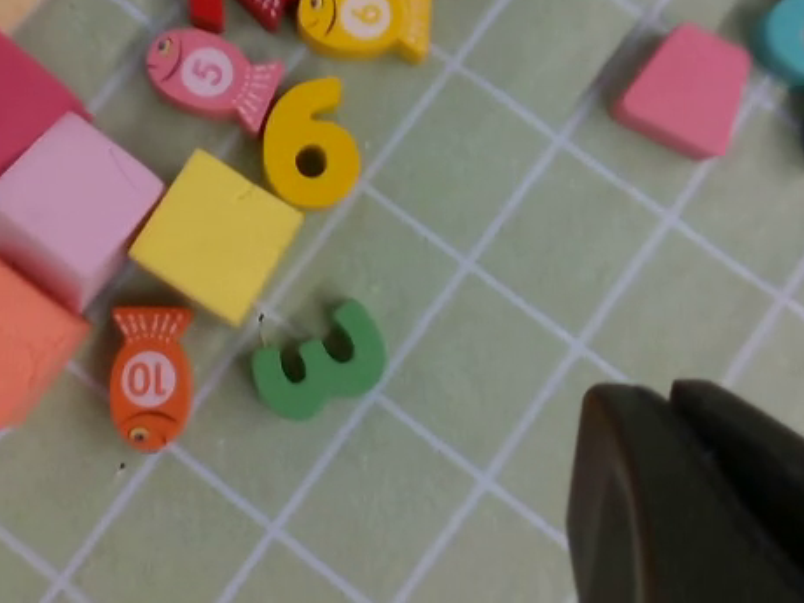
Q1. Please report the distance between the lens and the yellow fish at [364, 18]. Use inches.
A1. 13 inches

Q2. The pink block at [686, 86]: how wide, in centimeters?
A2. 3 centimeters

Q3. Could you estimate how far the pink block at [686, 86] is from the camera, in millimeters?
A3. 320 millimeters

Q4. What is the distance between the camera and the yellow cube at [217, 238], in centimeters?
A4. 29 centimeters

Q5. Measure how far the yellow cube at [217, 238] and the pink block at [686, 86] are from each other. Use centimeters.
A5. 15 centimeters

